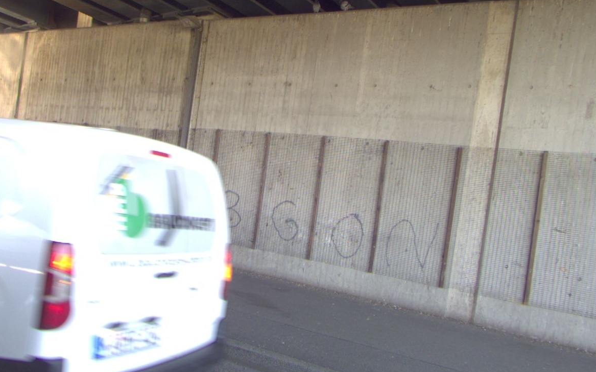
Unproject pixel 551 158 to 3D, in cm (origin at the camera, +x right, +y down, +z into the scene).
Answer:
(335, -34, 721)

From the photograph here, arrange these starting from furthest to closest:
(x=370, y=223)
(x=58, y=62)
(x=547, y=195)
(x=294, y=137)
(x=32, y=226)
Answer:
(x=58, y=62), (x=294, y=137), (x=370, y=223), (x=547, y=195), (x=32, y=226)

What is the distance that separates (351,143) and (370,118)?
0.48 m

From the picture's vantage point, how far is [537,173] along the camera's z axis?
7.27m

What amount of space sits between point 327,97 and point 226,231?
5496 millimetres

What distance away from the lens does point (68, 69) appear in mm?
11360

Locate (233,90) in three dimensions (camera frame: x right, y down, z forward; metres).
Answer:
(-1.22, -1.71, 9.38)

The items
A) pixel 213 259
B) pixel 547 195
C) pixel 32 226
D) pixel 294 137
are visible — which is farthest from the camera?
pixel 294 137

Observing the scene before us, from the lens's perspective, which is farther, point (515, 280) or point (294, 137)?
point (294, 137)

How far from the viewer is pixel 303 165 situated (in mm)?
8692

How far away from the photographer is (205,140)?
9537mm

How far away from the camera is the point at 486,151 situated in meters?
7.57

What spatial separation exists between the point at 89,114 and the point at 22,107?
2.49 metres

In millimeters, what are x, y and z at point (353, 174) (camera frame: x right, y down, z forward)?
(871, -175, 8318)

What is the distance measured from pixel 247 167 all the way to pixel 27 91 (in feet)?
22.2

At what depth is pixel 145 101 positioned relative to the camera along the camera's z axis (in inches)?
404

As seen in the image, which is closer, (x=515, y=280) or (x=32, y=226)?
(x=32, y=226)

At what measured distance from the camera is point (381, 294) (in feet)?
26.1

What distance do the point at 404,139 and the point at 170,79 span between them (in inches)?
192

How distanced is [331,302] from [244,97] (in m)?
3.98

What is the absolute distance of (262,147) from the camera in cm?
903

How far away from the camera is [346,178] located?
8372mm

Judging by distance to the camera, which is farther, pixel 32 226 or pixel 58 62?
pixel 58 62
